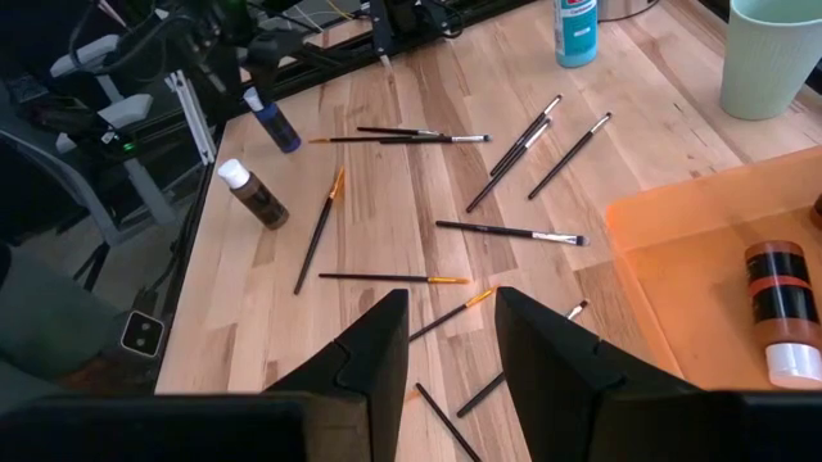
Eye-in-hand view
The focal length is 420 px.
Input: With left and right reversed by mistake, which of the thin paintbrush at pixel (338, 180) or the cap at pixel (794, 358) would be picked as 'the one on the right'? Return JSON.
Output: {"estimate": "the thin paintbrush"}
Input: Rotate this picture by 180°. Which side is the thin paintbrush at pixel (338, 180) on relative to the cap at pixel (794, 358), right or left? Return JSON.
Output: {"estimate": "right"}
